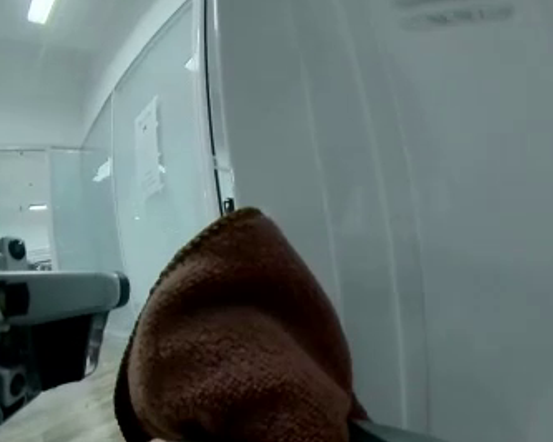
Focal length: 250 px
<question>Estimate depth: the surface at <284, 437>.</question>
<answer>Close to 6.1cm.</answer>
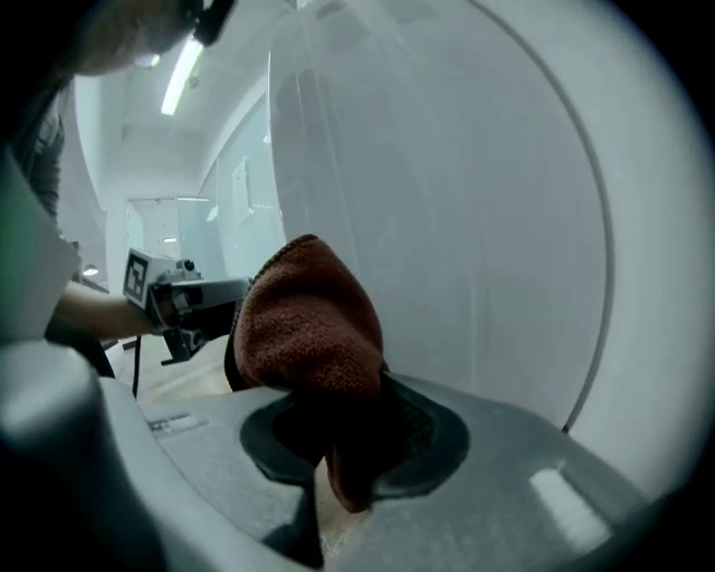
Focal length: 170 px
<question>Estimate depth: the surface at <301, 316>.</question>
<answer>Close to 8.4cm.</answer>
